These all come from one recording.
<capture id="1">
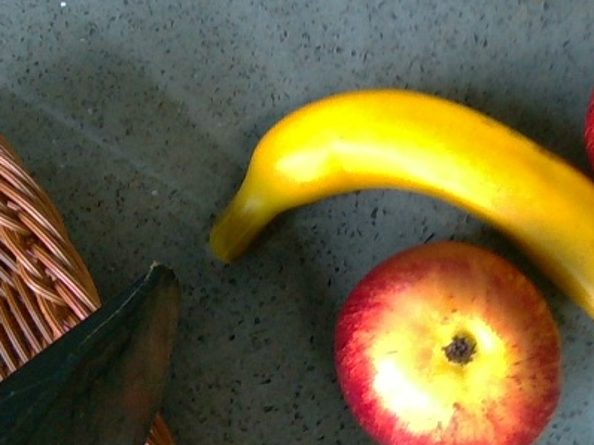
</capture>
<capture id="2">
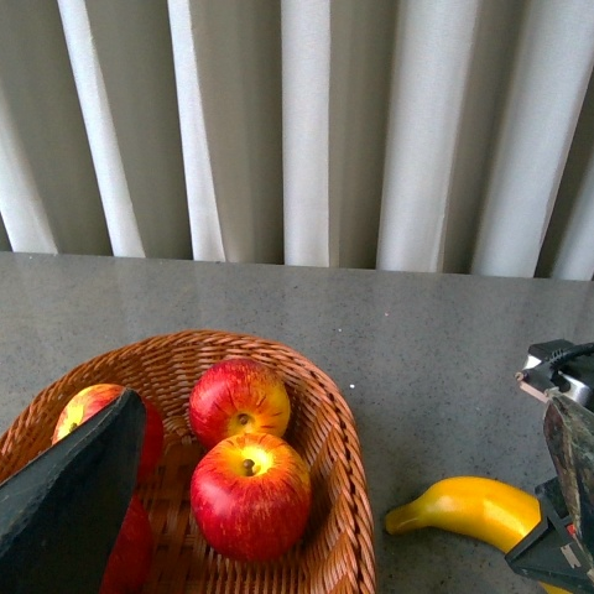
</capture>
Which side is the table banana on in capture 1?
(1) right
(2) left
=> (1)
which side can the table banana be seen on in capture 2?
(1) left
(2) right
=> (2)
